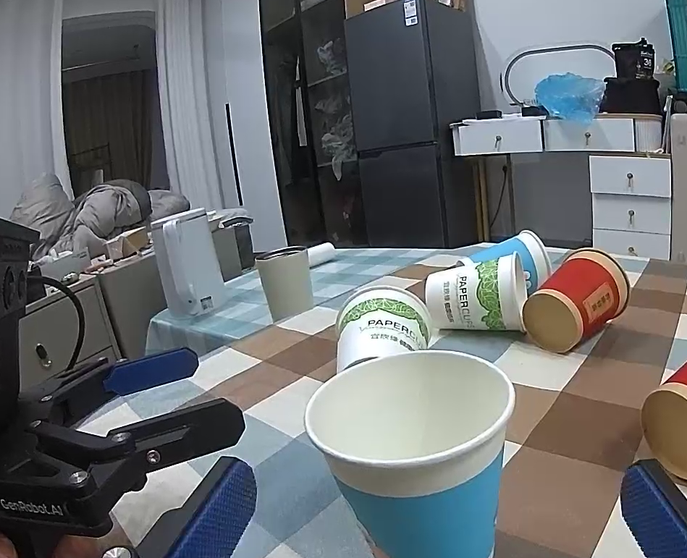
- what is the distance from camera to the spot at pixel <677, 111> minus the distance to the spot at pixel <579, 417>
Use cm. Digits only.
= 107.0
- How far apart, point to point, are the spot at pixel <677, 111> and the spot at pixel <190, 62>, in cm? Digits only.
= 334.2
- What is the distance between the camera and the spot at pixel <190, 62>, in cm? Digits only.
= 317.0
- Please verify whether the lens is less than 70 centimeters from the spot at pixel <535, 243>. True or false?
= true
